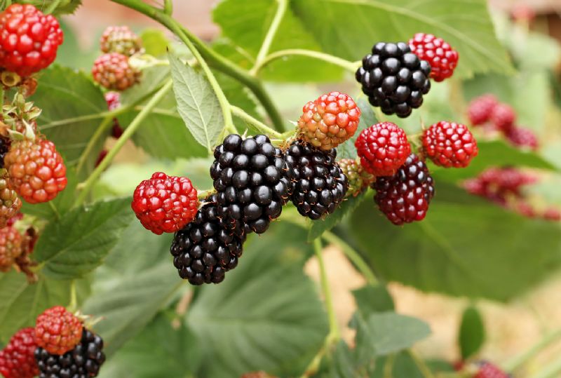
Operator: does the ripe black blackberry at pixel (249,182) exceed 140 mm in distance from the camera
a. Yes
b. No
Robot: a.
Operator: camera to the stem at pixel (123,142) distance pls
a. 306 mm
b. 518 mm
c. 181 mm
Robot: a.
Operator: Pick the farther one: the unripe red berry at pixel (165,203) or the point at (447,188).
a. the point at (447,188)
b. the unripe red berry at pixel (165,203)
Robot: a.
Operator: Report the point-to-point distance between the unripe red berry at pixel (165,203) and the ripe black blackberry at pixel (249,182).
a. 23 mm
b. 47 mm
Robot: a.
